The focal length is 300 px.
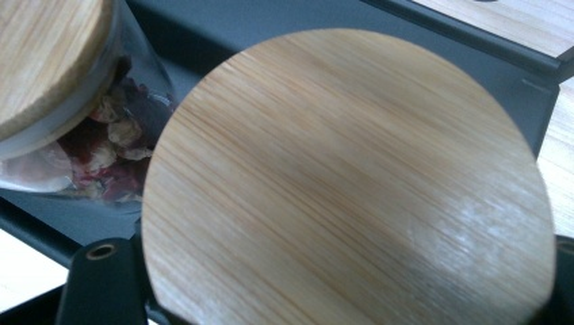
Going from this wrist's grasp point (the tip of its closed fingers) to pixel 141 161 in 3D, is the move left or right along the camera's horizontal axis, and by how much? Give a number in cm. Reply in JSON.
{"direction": "left", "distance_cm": 5.9}

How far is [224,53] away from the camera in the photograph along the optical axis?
15.8 centimetres

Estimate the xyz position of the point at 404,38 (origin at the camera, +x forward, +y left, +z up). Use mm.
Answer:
(165, -66, 70)

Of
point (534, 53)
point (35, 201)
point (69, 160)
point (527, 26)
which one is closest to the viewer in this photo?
point (69, 160)

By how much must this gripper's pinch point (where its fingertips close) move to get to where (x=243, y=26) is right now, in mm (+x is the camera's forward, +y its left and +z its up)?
(51, 33, 82)

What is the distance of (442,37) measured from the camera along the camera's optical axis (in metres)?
0.165

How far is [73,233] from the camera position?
0.129 m

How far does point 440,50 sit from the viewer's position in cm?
16.3

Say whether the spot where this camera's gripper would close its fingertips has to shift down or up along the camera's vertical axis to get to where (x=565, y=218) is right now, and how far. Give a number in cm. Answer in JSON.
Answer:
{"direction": "down", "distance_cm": 2.3}

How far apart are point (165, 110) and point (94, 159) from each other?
28 millimetres

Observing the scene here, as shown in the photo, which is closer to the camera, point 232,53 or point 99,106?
point 99,106

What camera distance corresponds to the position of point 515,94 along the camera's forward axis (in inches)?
6.12

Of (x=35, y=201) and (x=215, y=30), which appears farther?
(x=215, y=30)

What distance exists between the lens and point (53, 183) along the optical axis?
0.084m

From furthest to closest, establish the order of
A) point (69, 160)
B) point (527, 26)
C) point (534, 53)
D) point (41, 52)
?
point (527, 26)
point (534, 53)
point (69, 160)
point (41, 52)

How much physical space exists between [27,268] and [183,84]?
4.46 inches

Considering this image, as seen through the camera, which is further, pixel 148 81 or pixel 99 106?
pixel 148 81

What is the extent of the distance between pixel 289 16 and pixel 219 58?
0.154 feet

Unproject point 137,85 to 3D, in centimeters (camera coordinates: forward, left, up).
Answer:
(8.4, 4.3, 2.2)

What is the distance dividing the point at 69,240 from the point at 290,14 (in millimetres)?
158

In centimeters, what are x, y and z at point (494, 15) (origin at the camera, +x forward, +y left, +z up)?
(18.6, -13.2, 9.3)

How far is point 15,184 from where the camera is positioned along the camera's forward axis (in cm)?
7.8

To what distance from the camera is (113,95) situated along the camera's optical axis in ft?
0.241

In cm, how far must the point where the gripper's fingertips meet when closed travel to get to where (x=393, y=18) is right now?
11.8

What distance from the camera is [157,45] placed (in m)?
0.159

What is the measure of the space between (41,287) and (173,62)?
12.5 cm
